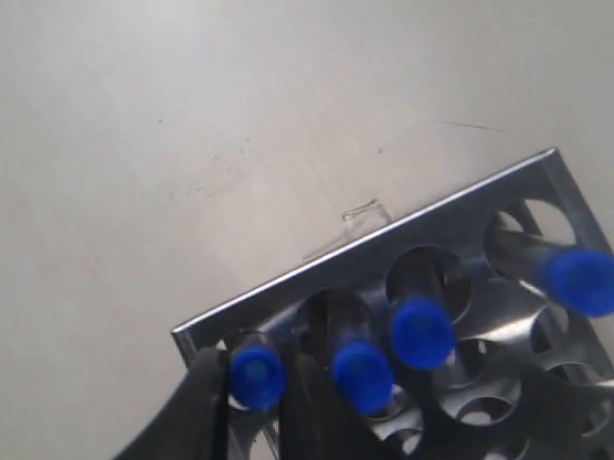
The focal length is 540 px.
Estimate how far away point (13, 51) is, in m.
0.254
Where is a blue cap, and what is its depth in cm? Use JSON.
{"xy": [421, 325], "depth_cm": 10.3}
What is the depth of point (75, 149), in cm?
24.7
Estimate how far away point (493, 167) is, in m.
0.216
